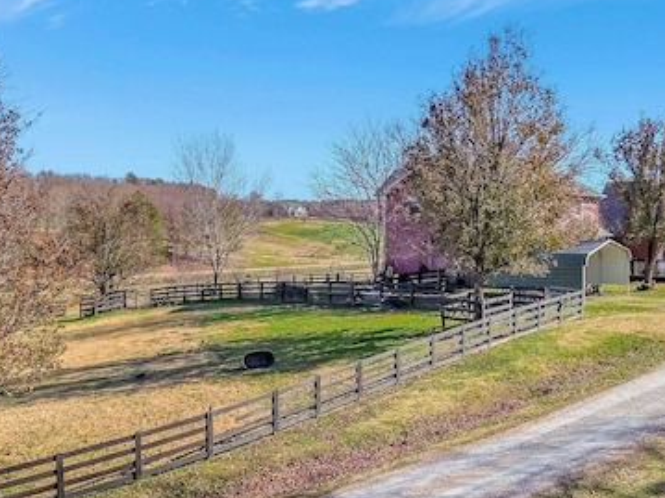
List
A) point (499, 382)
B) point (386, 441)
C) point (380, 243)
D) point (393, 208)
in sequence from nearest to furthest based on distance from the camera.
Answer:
point (386, 441) < point (499, 382) < point (393, 208) < point (380, 243)

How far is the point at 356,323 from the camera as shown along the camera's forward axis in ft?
96.4

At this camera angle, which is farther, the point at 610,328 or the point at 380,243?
the point at 380,243

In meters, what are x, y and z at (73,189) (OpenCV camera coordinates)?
(-24.86, -5.64, 63.89)

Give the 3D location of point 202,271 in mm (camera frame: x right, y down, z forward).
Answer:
(-14305, 2499, 73254)

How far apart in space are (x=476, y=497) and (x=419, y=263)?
30.6 metres

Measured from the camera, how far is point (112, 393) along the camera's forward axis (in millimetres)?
21266

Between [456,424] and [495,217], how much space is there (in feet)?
28.8

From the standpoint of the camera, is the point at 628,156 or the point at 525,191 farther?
the point at 628,156

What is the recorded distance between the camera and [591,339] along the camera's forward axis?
22299 millimetres

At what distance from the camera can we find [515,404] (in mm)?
17051

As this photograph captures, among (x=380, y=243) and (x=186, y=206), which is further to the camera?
(x=186, y=206)

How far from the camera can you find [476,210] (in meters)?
22.4

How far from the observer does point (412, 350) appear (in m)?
21.5

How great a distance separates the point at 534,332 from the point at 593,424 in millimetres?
8947

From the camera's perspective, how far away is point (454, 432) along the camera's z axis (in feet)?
50.1

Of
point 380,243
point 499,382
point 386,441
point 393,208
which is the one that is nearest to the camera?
point 386,441

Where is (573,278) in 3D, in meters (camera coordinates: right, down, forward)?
(13.41, 1.67, 36.92)

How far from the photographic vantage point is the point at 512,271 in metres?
23.4

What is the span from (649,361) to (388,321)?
1151 cm

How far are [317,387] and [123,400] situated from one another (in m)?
7.34

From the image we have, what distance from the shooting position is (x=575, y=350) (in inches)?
834

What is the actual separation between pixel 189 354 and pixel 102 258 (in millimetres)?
20950
